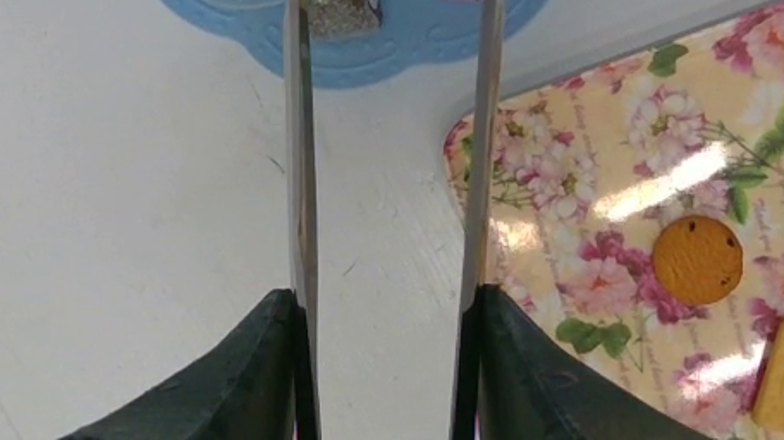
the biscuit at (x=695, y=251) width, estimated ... 4 cm
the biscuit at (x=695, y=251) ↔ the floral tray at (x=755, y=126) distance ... 7 cm
